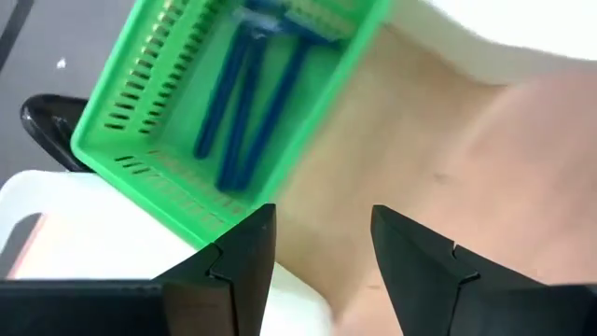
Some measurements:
**Question:** What's the camera's distance to the spot at pixel (191, 82)? A rough figure will do. Write numbers in words.
**Answer:** twenty-one centimetres

**Question:** From the camera, how far is the green basket @ (141, 122)? A rough figure will do. Write numbers in words.
**Answer:** nineteen centimetres

**Question:** At what distance from the camera does the spot at pixel (423, 313) appear? A rough figure will do. Write numbers in words.
**Answer:** seven centimetres

**Question:** Quick one: depth of the spot at pixel (316, 168)? A rough figure will do. Write numbers in words.
**Answer:** twenty centimetres

